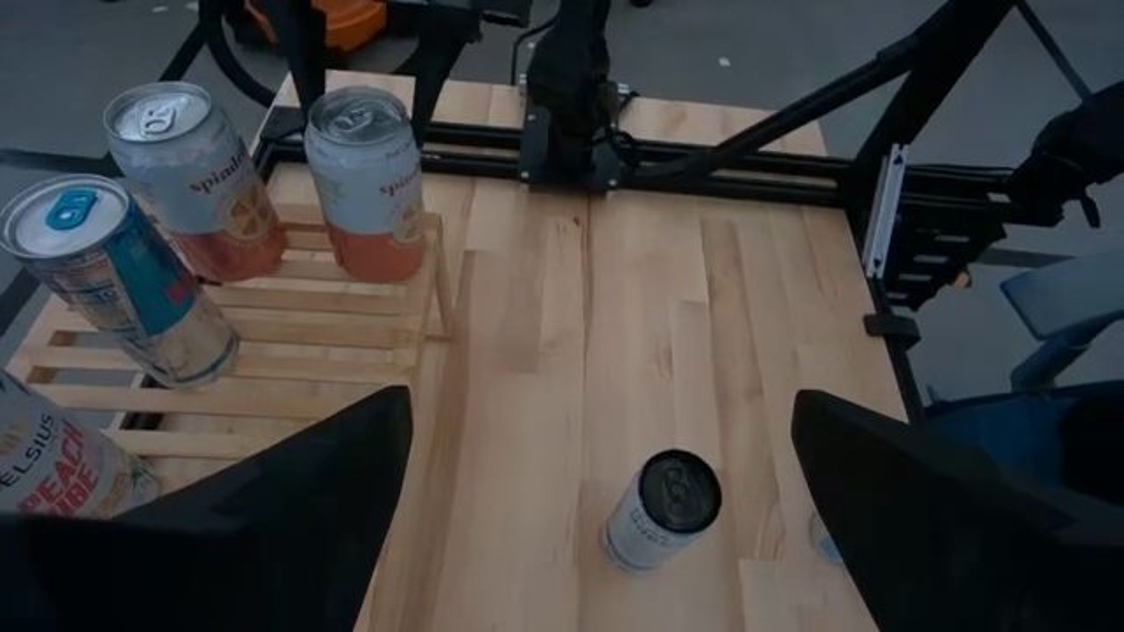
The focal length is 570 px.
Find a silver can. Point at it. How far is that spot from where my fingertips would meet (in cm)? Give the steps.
Where the fingertips would meet: pixel (618, 420), depth: about 11.0 cm
Silver can: pixel (670, 506), depth: about 35.6 cm
Forward = object depth - fingertip depth = 35.6 - 11.0 = 24.6 cm
Right of the fingertips: about 5.5 cm
Down from the fingertips: about 9.7 cm
Distance = sqrt(forward^2 + right^2 + down^2) = sqrt(24.6^2 + 5.5^2 + 9.7^2) = 27.0 cm
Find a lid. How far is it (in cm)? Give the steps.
Position in the image: (158, 111)
Edges: (106, 112), (208, 112)
Span in pixels = 208 - 106 = 102 px
Physical span: about 5.3 cm
Depth = focal length * physical span / span in pixels = 570 * 5.3 / 102 = 29.6 cm
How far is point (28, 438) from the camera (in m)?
0.232
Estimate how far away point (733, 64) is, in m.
2.385
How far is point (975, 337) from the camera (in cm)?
178.2
